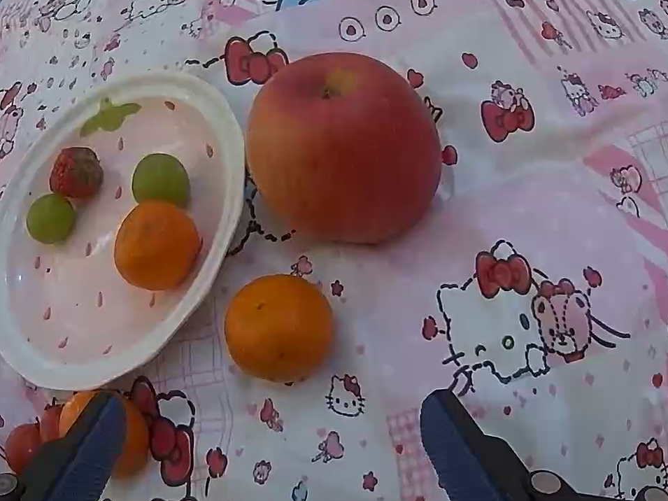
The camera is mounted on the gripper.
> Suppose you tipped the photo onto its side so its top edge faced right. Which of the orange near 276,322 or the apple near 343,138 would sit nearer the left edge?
the orange
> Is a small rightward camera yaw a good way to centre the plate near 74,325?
no
